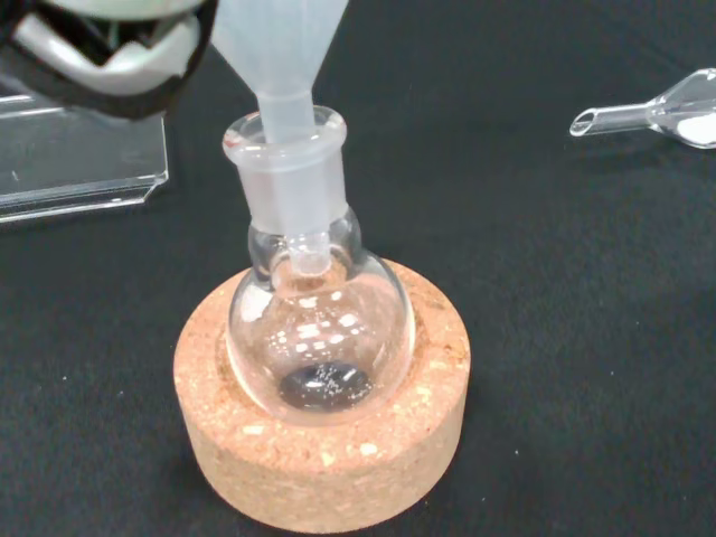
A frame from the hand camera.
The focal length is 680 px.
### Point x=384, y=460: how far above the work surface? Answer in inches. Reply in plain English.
It's 1.1 in up.

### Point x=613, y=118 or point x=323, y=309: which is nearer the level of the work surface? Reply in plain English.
It's point x=613, y=118.

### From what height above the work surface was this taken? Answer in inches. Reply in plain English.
It's 6.4 in up.

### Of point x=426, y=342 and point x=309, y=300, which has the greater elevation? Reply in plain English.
It's point x=309, y=300.

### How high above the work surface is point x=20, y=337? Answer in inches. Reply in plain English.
It's 0.0 in up.

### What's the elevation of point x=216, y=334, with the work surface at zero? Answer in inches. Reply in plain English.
Its height is 1.2 in.

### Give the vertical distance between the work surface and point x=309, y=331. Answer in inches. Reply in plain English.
Its height is 1.8 in.

